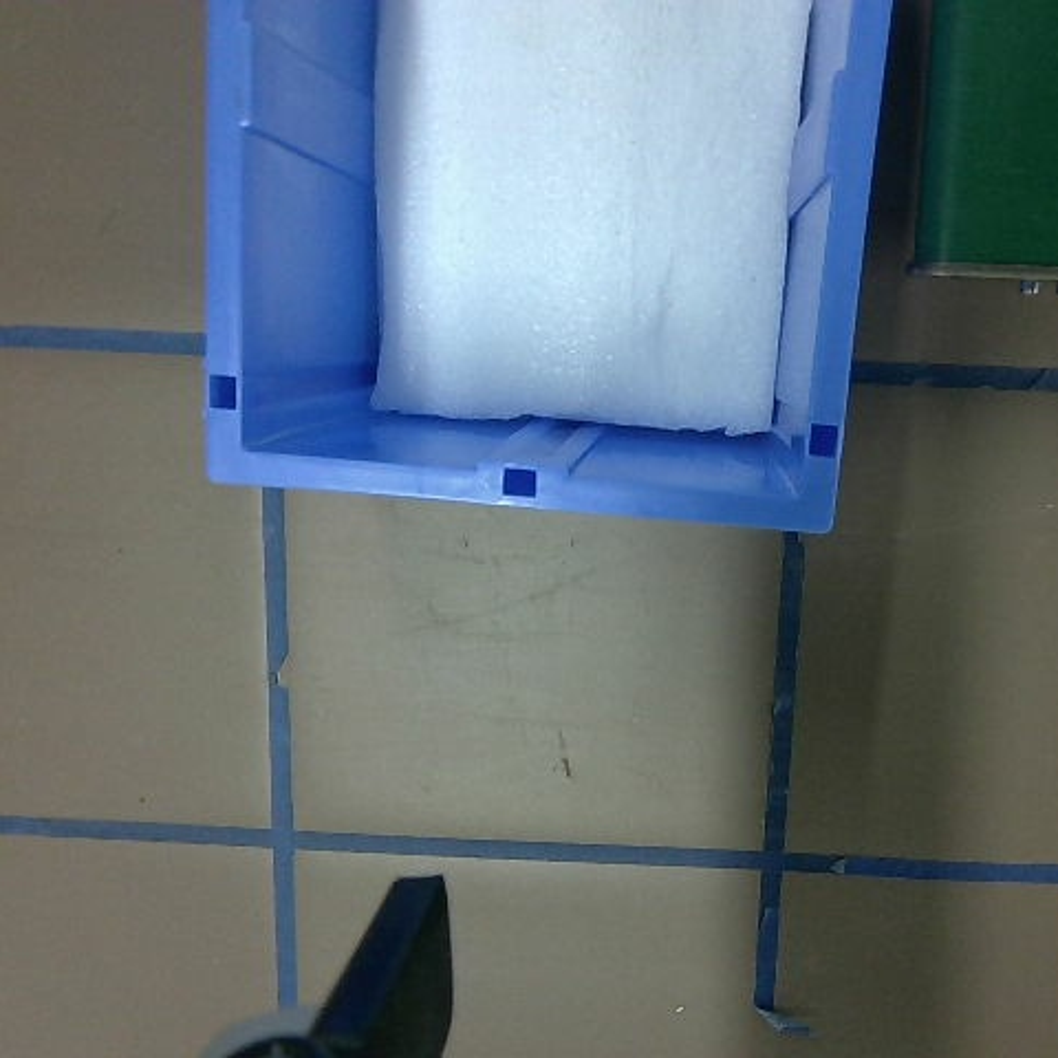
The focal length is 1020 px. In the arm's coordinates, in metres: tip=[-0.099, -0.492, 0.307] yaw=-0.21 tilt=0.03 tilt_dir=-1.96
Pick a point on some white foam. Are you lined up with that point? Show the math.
White foam: at (583, 155)
Where the gripper would land: (710, 558)
Gap right in the image ≈ -0.047 m
Gap up in the image ≈ 0.170 m
Image right, in the arm's axes = (cos(yaw), sin(yaw)) = (cos(-0.21), sin(-0.21)) = (0.978, -0.208)
Image up, in the arm's axes = (-sin(yaw), cos(yaw)) = (0.208, 0.978)
Move = gap right · image right + gap up · image up = -0.047 · (0.978, -0.208) + 0.170 · (0.208, 0.978) = (-0.011, 0.176) m
Goal = tip + move = (-0.099, -0.492) + (-0.011, 0.176) = (-0.110, -0.316) m
Length of the move = √((-0.011)² + 0.176²) = 0.176 m
Lined up (within 0.02 m)? 0.176 ≥ 0.02, so no
